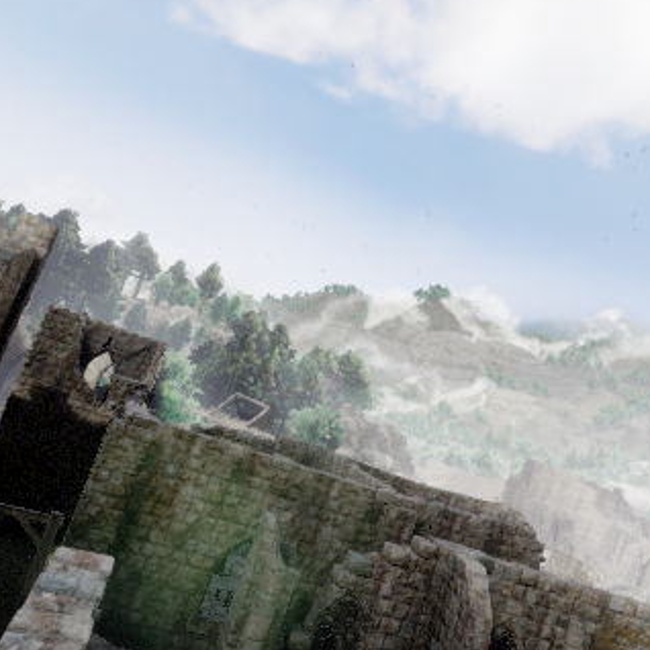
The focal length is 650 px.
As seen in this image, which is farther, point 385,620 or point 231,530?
point 231,530

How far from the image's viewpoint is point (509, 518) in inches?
1310

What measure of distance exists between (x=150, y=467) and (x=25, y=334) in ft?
128

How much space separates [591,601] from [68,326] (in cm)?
2696

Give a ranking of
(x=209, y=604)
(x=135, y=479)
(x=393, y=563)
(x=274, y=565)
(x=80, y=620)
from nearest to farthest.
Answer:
(x=80, y=620)
(x=274, y=565)
(x=393, y=563)
(x=135, y=479)
(x=209, y=604)

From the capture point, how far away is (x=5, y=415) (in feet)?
110

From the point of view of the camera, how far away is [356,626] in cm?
2294

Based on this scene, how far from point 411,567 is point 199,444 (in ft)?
26.0

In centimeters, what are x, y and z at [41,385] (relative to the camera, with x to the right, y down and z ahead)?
(-1378, 302, 3398)

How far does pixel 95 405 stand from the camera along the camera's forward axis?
113ft

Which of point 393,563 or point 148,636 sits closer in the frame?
point 393,563

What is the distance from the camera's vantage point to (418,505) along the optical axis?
23890 mm

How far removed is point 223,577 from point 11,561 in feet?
29.6

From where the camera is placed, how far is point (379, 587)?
19.4 metres

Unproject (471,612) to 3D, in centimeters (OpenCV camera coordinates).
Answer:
(402, 774, 1739)

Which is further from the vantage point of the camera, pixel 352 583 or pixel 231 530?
pixel 231 530

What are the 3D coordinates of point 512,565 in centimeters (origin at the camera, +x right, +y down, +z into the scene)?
(612, 777, 2071)

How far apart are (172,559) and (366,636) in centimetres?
678

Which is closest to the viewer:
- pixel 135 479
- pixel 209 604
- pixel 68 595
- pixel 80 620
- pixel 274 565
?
pixel 80 620

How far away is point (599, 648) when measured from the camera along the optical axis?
68.3 feet

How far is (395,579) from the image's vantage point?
769 inches

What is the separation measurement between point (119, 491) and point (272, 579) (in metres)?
6.06

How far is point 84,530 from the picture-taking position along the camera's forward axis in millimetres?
20965
